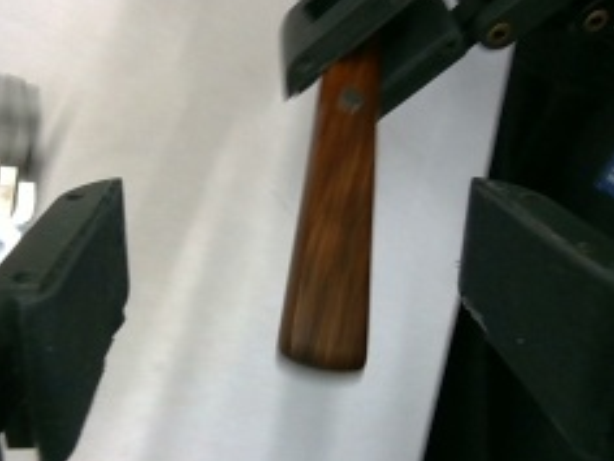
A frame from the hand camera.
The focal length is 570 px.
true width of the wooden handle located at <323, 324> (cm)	1.4
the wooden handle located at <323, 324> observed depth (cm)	10.7
